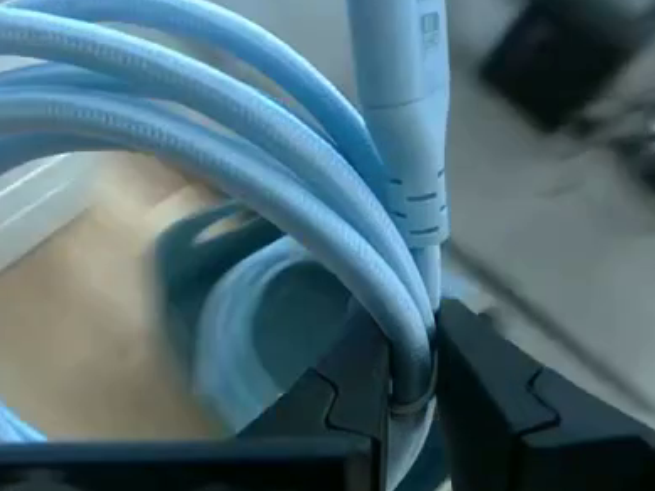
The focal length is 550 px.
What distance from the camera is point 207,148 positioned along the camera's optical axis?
8.8 cm

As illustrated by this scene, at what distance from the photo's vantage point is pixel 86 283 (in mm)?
349

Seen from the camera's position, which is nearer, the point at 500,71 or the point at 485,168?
the point at 485,168

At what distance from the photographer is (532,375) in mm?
73

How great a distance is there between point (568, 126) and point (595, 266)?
2.661ft

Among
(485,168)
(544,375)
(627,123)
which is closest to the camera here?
(544,375)

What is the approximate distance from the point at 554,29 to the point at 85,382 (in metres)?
2.411

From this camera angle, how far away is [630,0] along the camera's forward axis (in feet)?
7.491

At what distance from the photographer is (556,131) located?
2.450 meters

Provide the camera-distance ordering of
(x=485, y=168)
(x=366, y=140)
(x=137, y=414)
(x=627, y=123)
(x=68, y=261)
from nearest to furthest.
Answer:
1. (x=366, y=140)
2. (x=137, y=414)
3. (x=68, y=261)
4. (x=485, y=168)
5. (x=627, y=123)

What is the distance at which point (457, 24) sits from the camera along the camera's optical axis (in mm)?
2757

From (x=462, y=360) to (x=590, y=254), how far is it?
7.342 feet

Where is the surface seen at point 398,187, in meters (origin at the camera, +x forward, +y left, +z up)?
(0.098, -0.013, 0.010)

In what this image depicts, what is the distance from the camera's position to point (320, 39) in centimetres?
217.4

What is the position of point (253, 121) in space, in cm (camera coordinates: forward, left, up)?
(8.8, 1.2, 2.0)

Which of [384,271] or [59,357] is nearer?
[384,271]

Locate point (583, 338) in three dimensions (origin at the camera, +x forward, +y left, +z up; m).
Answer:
(1.787, -0.864, -0.315)

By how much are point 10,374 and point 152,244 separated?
0.116 meters

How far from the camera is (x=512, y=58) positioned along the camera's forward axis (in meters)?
2.379

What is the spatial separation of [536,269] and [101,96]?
197.2 centimetres

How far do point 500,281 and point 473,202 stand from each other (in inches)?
13.28

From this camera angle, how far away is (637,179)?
2.583m

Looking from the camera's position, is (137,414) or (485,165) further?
(485,165)
